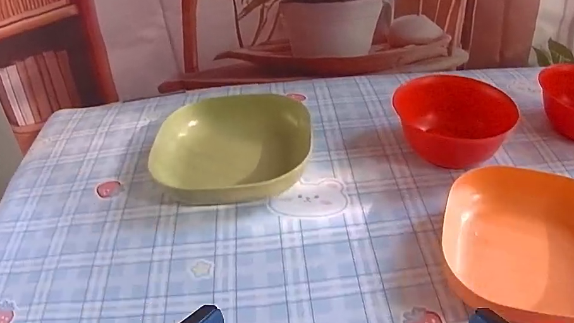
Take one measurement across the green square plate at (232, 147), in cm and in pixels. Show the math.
Actual size ≈ 14.9 cm
Edge pixels: (149, 153), (312, 144)
Apparent size = √((312 - 149)² + (153 - 144)²) = 163 px
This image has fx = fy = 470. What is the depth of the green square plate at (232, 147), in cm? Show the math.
Depth = focal length × actual size / apparent size = 470 × 14.9 / 163 = 43.0 cm
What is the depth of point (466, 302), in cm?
29.8
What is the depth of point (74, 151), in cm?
46.7
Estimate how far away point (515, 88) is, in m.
0.552
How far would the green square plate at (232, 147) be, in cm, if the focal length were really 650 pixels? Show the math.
Depth = focal length × actual size / apparent size = 650 × 14.9 / 163 = 59.4 cm
